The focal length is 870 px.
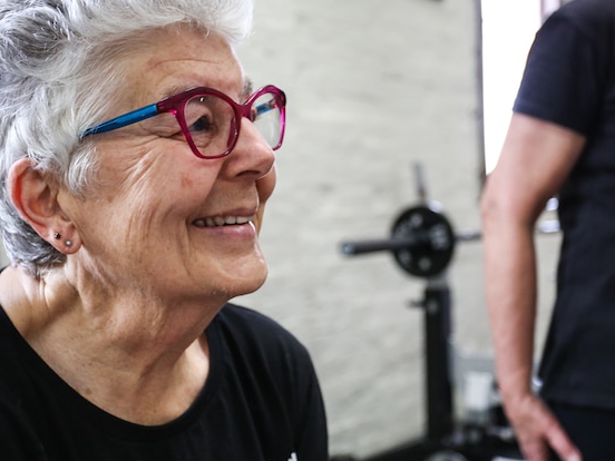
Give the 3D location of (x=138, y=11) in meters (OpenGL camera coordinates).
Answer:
(-0.15, 0.19, -0.76)

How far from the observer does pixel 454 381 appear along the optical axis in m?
2.67

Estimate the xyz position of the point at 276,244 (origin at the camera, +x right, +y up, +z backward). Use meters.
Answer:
(-0.10, -0.04, -2.80)

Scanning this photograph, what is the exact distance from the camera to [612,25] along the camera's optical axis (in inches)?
43.7

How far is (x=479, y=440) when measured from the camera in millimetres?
2550

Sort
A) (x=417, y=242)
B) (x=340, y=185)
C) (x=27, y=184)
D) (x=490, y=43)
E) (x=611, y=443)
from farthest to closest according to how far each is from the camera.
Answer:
(x=490, y=43)
(x=340, y=185)
(x=417, y=242)
(x=611, y=443)
(x=27, y=184)

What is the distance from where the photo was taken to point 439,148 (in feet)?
12.0

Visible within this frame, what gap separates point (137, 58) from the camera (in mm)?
767

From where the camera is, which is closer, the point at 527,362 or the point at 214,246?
the point at 214,246

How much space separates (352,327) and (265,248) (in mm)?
611

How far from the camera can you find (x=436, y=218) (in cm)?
263

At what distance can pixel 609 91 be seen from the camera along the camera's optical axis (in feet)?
3.64

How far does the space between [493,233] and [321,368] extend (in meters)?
1.89

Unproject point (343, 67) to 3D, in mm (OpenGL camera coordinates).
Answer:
(132, 592, -3148)

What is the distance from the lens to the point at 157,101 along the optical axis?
76 cm

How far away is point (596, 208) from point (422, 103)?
2503 millimetres

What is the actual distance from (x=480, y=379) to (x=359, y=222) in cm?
72

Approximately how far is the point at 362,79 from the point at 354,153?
0.93 ft

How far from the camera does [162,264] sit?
77 centimetres

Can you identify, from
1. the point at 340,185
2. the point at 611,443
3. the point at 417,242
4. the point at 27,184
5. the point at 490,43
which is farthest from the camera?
the point at 490,43

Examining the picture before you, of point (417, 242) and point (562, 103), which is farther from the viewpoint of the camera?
point (417, 242)

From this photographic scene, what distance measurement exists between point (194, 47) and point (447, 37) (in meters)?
3.08

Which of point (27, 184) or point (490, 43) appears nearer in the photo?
point (27, 184)
